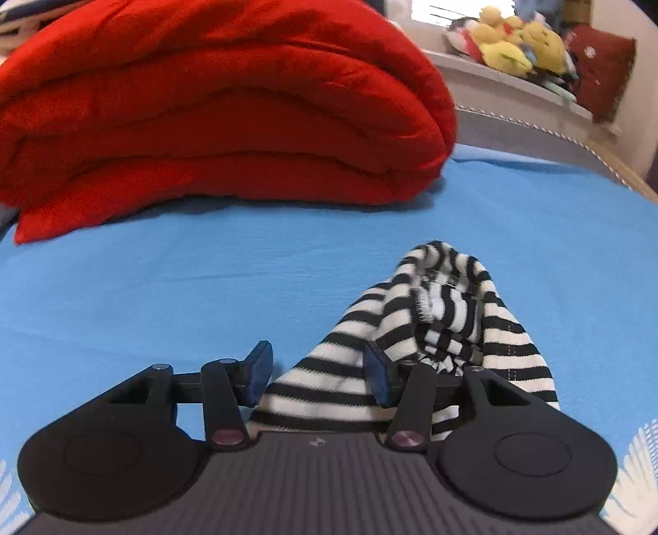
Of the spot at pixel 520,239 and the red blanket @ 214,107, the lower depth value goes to the red blanket @ 214,107.
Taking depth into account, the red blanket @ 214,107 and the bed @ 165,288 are 148 mm apart.
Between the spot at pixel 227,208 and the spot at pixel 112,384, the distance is 199 mm.
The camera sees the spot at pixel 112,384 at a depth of 162 mm.
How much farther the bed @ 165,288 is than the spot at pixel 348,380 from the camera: 77 mm.
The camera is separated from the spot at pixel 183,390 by 87 mm.
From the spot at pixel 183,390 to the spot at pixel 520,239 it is 337 mm.
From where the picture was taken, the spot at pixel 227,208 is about 295 mm away.
